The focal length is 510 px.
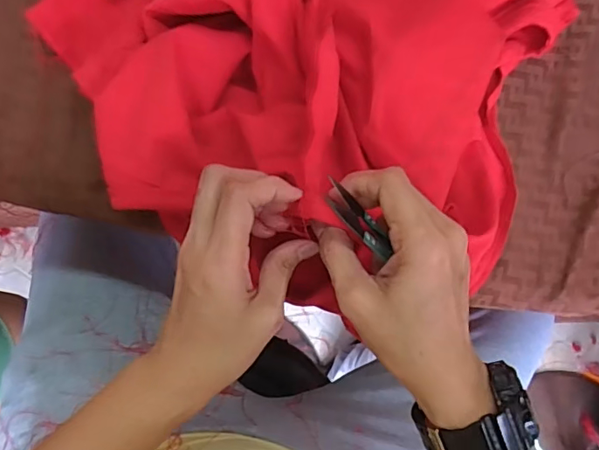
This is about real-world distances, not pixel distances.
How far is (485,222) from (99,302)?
1.151ft

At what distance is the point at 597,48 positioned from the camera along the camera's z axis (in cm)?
45.0

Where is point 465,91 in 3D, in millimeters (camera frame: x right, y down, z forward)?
(116, -91, 368)

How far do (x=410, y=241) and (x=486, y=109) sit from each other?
203 millimetres

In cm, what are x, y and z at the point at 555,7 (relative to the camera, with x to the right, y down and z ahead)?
(19.5, -16.3, 41.1)

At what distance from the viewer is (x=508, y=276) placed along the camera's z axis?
41.8 centimetres

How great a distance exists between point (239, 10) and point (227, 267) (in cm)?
17.8

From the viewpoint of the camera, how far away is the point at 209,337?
28.2 cm

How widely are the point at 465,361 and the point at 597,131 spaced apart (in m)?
0.271

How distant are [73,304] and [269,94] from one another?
0.271m

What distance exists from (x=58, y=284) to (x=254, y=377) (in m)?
0.214

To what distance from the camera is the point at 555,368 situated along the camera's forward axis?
1057 mm

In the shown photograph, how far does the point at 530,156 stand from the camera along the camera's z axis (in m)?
0.434

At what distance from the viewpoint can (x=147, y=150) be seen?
0.320 meters

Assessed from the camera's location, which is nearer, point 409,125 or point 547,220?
point 409,125

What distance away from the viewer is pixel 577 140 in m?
0.437

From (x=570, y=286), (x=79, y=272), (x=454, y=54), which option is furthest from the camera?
(x=79, y=272)

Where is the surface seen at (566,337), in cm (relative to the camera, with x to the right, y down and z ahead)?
(56.3, 24.1, 105.6)

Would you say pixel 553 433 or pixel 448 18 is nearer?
pixel 448 18

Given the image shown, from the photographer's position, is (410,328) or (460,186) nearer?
(410,328)

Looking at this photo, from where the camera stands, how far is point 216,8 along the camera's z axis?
1.156ft

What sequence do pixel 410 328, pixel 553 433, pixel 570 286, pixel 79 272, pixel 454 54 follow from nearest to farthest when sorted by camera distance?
1. pixel 410 328
2. pixel 454 54
3. pixel 570 286
4. pixel 79 272
5. pixel 553 433

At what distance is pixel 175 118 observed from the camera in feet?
1.064
